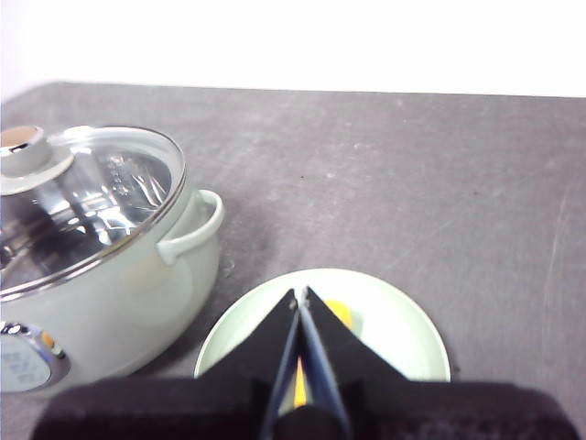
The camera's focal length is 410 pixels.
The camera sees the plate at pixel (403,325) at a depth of 0.361 m.
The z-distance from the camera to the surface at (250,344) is 0.092 m.
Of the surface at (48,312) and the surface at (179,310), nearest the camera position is the surface at (48,312).
